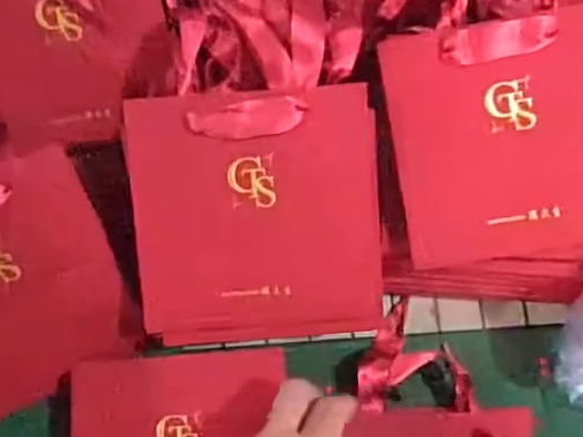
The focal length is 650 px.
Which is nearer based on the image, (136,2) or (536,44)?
(536,44)

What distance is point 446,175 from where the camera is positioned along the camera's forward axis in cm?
40.0

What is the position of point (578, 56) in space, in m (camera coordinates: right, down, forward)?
(0.166, -0.094, 0.387)

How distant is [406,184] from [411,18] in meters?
0.12

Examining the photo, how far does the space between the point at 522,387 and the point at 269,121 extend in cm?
25.9

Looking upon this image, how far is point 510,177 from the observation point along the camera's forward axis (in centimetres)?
39.8

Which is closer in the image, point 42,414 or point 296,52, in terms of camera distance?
point 296,52

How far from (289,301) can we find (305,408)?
6.4cm

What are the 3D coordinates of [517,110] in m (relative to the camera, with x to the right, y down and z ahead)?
(0.133, -0.064, 0.392)

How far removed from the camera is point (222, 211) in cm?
38.0

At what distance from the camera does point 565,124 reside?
39.4 centimetres

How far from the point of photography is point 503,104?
393 mm

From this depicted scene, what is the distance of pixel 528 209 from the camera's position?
15.62 inches

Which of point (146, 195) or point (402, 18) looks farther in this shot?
point (402, 18)

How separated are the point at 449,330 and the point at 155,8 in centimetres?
30.4

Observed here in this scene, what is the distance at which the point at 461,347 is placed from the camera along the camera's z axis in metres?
0.47

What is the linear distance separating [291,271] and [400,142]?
10.3cm

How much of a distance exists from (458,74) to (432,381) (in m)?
0.21

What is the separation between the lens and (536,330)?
46.5cm

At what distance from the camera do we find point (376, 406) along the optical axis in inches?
17.26

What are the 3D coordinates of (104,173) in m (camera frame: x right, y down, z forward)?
(-0.119, -0.029, 0.407)
